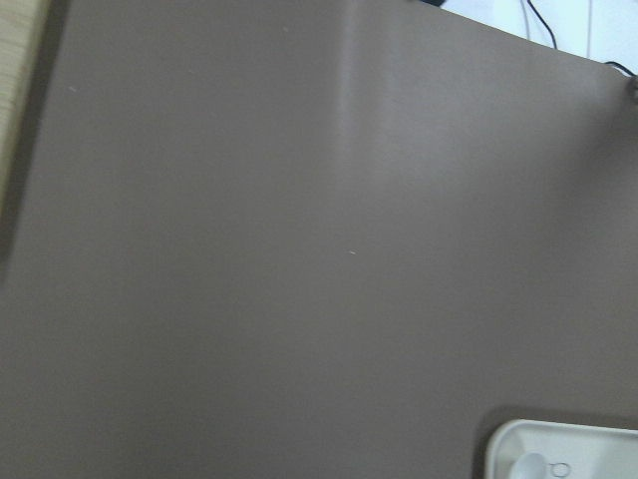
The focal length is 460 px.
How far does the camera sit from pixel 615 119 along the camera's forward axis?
18.41 inches

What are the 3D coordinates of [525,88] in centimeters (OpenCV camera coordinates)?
(19.7, -14.7, 44.3)

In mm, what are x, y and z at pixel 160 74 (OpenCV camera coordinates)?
(-122, -129, 356)

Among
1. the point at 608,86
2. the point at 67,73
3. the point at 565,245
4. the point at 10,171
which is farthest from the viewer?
the point at 608,86

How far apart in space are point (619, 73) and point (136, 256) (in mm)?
501

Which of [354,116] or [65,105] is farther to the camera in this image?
[354,116]

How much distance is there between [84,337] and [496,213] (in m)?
0.350

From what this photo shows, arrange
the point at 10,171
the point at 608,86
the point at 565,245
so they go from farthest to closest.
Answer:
the point at 608,86, the point at 565,245, the point at 10,171

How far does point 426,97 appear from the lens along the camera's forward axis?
1.357 feet

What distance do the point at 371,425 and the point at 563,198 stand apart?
0.907ft

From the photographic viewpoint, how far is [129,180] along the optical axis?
1.120ft

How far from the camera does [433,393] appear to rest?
1.252 ft

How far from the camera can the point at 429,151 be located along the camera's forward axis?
0.408 meters

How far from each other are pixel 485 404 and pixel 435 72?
0.966 ft

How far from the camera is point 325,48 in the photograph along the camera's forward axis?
394 millimetres

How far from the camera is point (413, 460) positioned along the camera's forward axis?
1.214ft

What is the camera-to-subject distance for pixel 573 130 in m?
0.452

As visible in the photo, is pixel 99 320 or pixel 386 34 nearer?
pixel 99 320

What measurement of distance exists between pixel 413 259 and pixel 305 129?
0.463 ft

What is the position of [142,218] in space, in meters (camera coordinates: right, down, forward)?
(-0.130, -0.018, 0.341)

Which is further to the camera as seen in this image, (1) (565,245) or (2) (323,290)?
(1) (565,245)

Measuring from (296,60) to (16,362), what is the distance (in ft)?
1.003

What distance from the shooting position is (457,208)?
0.408m
